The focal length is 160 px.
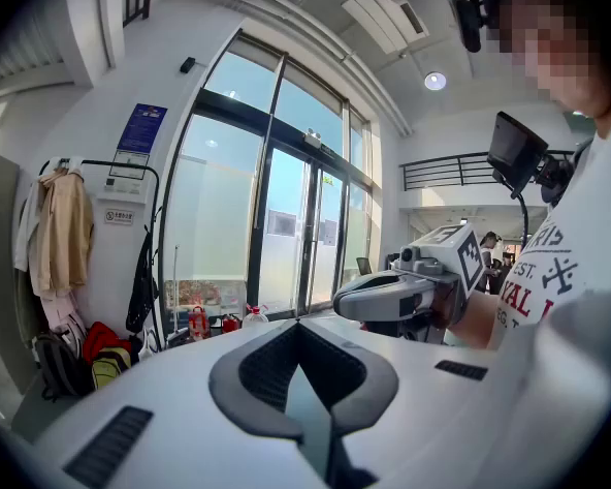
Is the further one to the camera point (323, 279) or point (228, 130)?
point (323, 279)

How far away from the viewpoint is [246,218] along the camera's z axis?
1711 mm

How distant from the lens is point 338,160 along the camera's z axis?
243.6 centimetres

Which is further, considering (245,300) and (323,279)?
(323,279)

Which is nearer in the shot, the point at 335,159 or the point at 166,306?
the point at 166,306

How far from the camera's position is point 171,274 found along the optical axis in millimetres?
1240

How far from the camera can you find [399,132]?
3.511 meters

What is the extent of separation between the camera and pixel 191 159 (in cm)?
126.6

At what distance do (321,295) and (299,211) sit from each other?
137.4 centimetres

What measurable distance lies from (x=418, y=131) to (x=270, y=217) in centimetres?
467.0

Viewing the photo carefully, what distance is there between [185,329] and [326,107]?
12.999ft

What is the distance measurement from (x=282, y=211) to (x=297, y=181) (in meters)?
0.511

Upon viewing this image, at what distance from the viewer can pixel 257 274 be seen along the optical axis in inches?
69.67

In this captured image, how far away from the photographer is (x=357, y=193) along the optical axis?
9.581 ft

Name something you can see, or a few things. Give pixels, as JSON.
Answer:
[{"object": "black bag", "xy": [142, 285]}, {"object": "coat rack", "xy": [121, 165]}]

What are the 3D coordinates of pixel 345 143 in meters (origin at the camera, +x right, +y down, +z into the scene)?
(0.782, -1.940, 2.664)

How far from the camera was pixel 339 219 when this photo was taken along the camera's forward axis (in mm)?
2644

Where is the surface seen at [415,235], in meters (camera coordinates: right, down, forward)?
(3.087, -0.257, 3.923)
